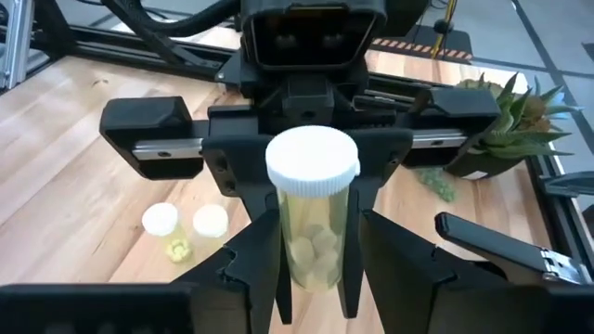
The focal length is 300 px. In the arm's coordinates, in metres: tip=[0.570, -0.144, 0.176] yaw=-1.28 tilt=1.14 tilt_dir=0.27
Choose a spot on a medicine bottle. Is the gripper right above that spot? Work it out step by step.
Medicine bottle: pixel (312, 154)
Going straight down, the gripper lands at: (324, 220)
Error right in the image: about -0.006 m
Error up in the image: about 0.000 m
Image right, in the arm's axes = (cos(yaw), sin(yaw)) = (cos(-1.28), sin(-1.28)) = (0.287, -0.958)
Image up, in the arm's axes = (-sin(yaw), cos(yaw)) = (0.958, 0.287)
Move = error right * image right + error up * image up = -0.006 * (0.287, -0.958) + 0.000 * (0.958, 0.287) = (-0.002, 0.006) m
Goal = tip + move = (0.570, -0.144) + (-0.002, 0.006) = (0.568, -0.138) m
Distance to move = sqrt((-0.002)^2 + 0.006^2) = 0.006 m
Lined up (within 0.02 m)? 0.006 < 0.02, so yes
